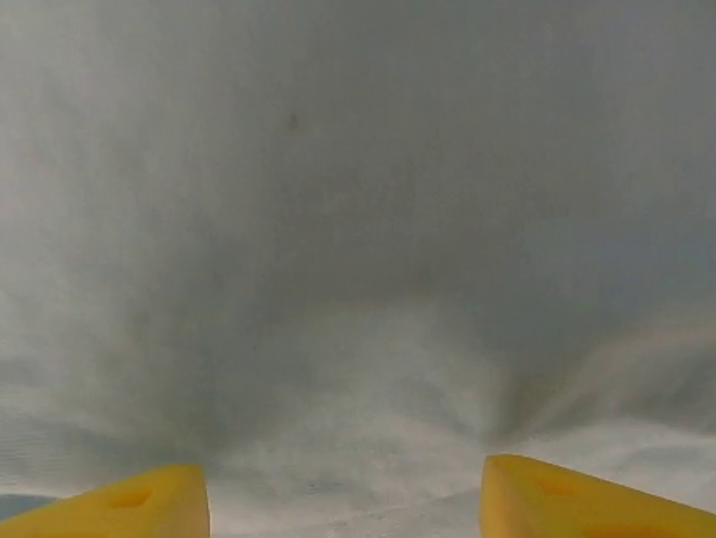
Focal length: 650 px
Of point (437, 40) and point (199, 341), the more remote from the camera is point (199, 341).
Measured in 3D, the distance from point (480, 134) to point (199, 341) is 6 centimeters.
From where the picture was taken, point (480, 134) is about 10 centimeters away.
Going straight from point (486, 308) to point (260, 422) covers 5 centimeters.
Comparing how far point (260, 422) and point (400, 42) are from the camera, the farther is point (260, 422).
